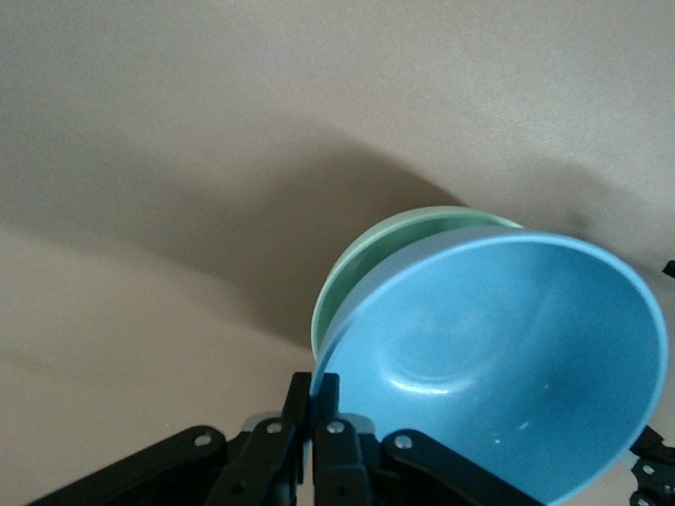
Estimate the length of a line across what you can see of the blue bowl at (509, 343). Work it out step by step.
True size ≈ 11.7 cm
Edge pixels: (353, 290), (654, 407)
Size in the image = √((654 − 353)² + (407 − 290)²) = 323 px
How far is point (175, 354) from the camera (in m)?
0.277
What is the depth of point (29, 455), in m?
0.314
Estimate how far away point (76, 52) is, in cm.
20.0
